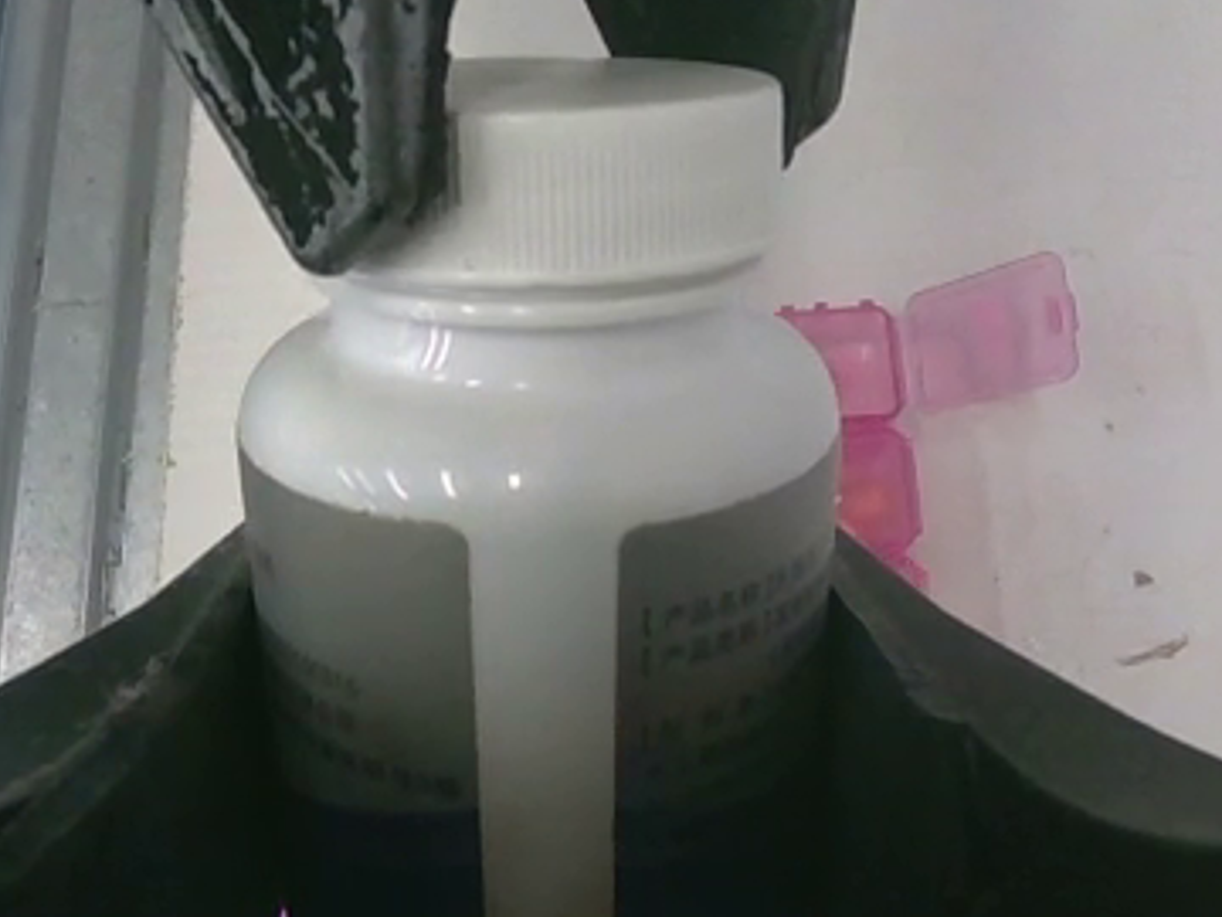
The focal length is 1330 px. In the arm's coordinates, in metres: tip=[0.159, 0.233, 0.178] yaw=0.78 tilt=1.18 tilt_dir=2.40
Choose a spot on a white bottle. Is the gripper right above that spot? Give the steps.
White bottle: pixel (538, 470)
Going straight down, the gripper lands at: (549, 536)
Offset right in the image ≈ 0.007 m
Offset up in the image ≈ -0.006 m (as if seen from straight overhead; perspective puts the point's pixel above the landing spot)
Image right, in the arm's axes = (cos(yaw), sin(yaw)) = (cos(0.78), sin(0.78)) = (0.711, 0.703)
Image up, in the arm's axes = (-sin(yaw), cos(yaw)) = (-0.703, 0.711)
Move = offset right × image right + offset up × image up = 0.007 × (0.711, 0.703) + (-0.006) × (-0.703, 0.711) = (0.009, 0.001) m
New position = tip + move = (0.159, 0.233) + (0.009, 0.001) = (0.168, 0.234) m
Length of the move = √(0.009² + 0.001²) = 0.009 m
Lined up (within 0.02 m)? 0.009 < 0.02, so yes
